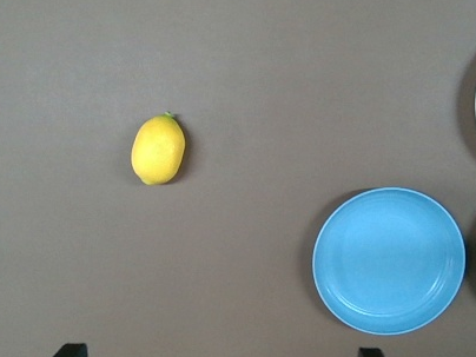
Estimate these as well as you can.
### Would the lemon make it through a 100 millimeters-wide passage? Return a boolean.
True

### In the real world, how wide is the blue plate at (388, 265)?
My estimate is 195 millimeters.

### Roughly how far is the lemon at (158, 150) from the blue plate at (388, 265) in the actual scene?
approx 337 millimeters

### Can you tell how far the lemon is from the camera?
Estimated at 551 millimeters.

